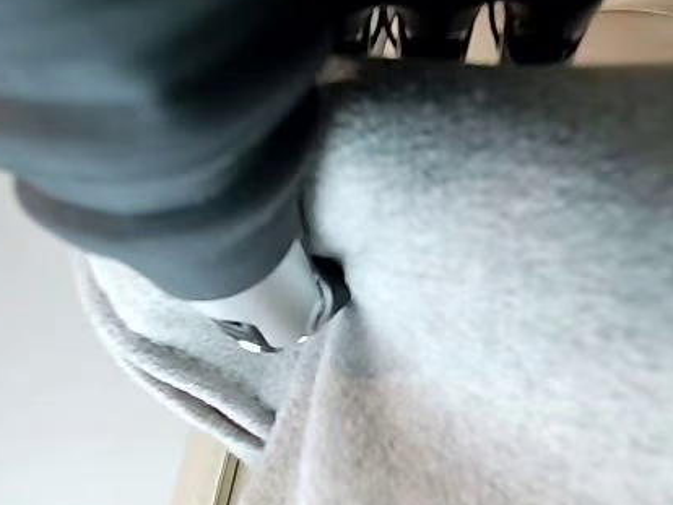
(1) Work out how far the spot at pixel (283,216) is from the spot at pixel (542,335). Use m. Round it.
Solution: Just about 0.05m.
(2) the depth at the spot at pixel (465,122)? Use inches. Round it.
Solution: Roughly 3in from the viewpoint.
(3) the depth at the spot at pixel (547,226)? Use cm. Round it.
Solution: Somewhere near 8cm.
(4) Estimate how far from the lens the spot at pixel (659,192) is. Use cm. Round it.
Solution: Depth: 8cm.
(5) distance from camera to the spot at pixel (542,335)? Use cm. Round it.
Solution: About 8cm.
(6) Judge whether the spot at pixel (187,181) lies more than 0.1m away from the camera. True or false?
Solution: False.
